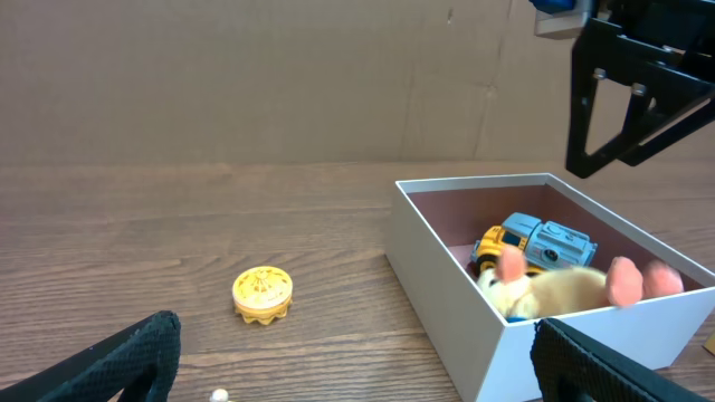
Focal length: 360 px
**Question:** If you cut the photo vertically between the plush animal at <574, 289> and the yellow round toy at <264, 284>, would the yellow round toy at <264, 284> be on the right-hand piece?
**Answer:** no

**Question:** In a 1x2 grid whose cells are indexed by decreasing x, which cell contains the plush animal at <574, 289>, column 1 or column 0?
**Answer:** column 0

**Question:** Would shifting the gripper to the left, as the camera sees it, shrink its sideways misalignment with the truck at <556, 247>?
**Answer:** no

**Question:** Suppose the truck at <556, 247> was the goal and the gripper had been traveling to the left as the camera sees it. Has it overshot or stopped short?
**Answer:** overshot

